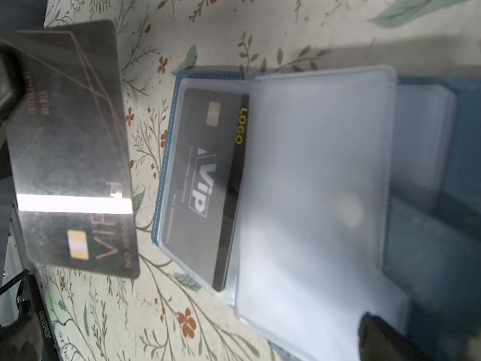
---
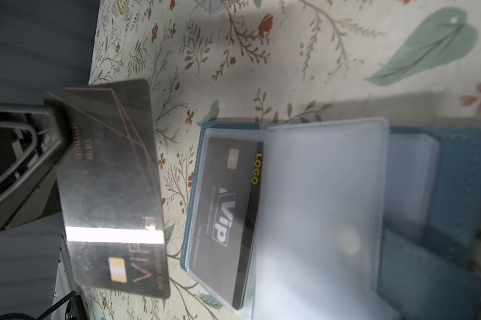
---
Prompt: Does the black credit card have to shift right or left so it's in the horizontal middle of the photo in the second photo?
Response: right

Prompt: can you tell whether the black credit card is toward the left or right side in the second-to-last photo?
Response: left

